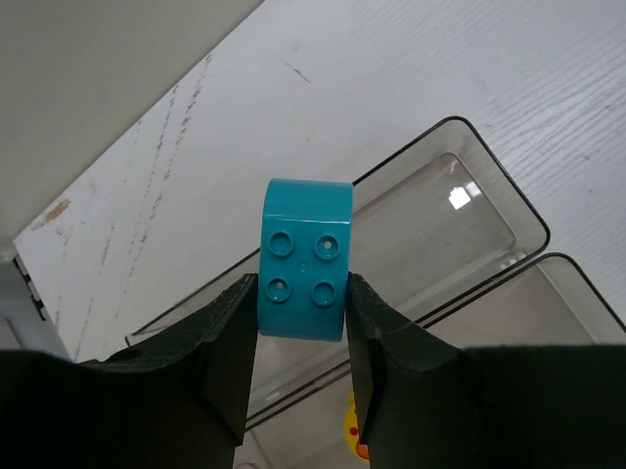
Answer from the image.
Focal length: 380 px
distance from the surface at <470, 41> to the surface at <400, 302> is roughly 173mm
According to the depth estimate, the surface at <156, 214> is 301mm from the camera.
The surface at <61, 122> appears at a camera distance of 275mm.
